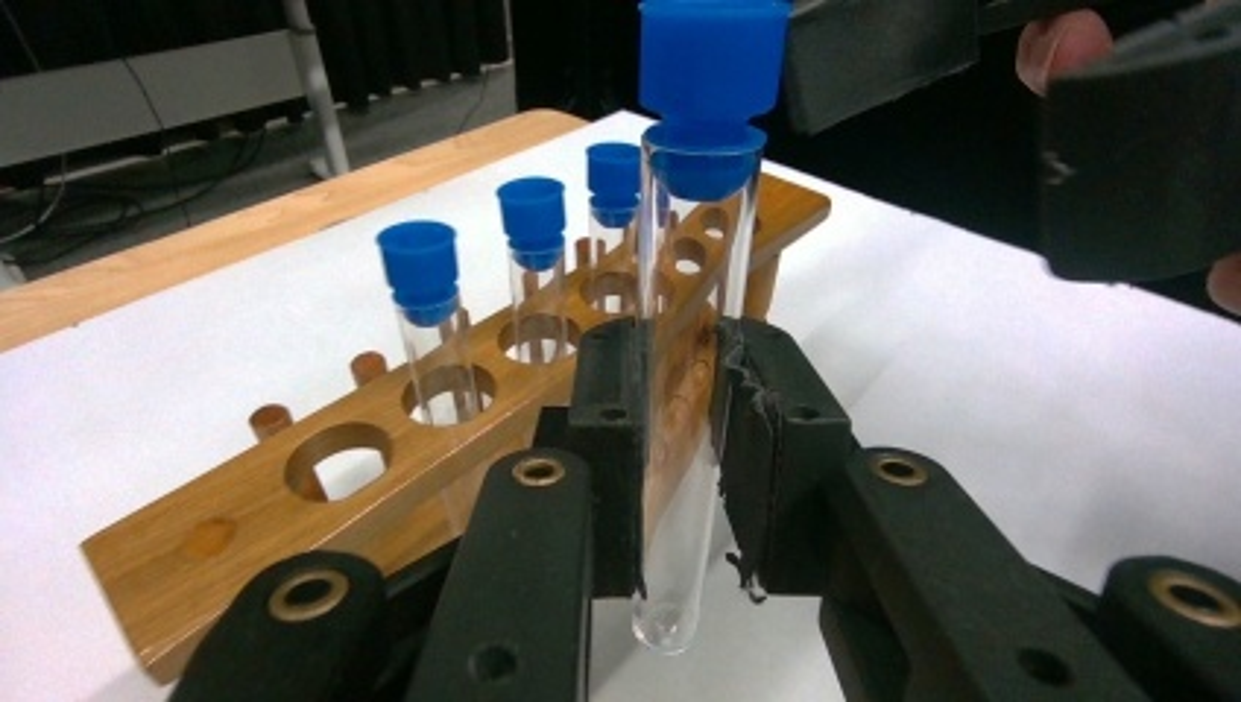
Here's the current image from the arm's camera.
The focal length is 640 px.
the blue cap @ [417, 241] width (real): 0.014 m
lens-to-blue cap @ [417, 241] distance: 0.134 m
distance between the blue cap @ [417, 241] and the blue-capped tube @ [531, 197]: 0.030 m
length (the blue cap @ [417, 241]): 0.022 m
